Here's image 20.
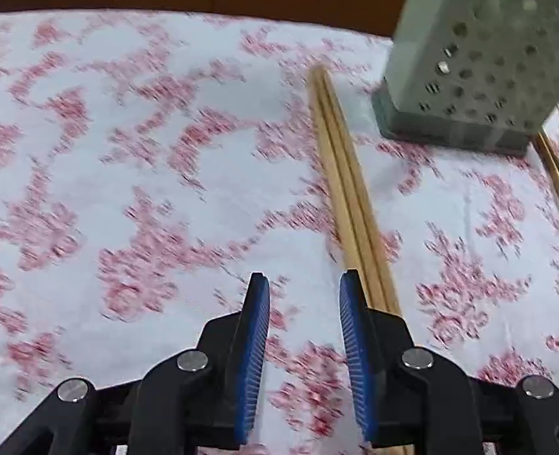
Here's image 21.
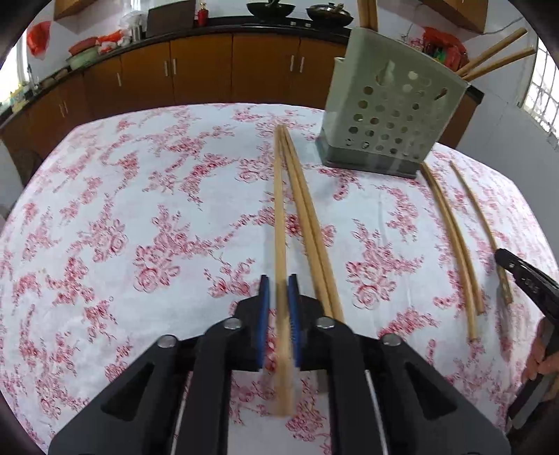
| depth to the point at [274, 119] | 258 mm |
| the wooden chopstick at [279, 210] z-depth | 166 mm |
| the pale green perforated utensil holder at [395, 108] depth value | 153 mm |
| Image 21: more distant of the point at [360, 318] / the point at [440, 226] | the point at [440, 226] |
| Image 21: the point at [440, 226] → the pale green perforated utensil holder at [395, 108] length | 127 mm |
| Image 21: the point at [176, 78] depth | 970 mm |
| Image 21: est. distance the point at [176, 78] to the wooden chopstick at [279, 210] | 1353 mm |
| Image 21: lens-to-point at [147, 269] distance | 124 mm |
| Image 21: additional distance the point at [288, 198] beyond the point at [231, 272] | 45 mm |
